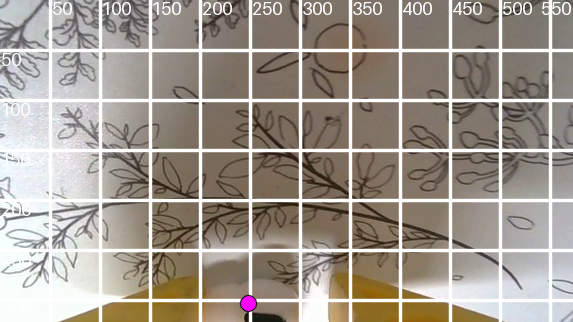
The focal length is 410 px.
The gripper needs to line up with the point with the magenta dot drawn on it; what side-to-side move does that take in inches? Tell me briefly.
About 0.2 in left, I think.
